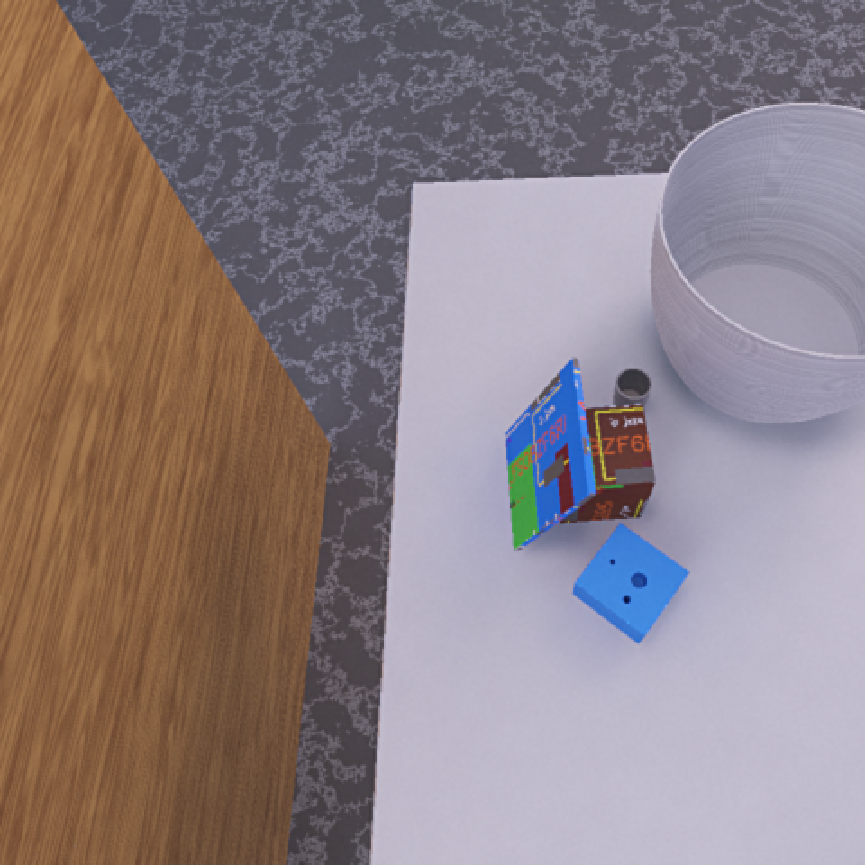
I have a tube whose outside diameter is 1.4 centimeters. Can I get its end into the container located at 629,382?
Yes.
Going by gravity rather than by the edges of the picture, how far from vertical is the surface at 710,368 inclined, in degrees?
Around 7 degrees.
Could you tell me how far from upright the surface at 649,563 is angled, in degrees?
Around 89 degrees.
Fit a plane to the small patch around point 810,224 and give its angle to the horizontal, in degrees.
Around 74 degrees.
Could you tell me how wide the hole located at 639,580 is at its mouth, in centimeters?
Around 1.3 centimeters.
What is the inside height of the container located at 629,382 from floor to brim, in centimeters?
Around 3.7 centimeters.
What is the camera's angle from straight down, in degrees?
Around 26 degrees.
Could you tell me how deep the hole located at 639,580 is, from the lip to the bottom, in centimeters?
Around 1.5 centimeters.
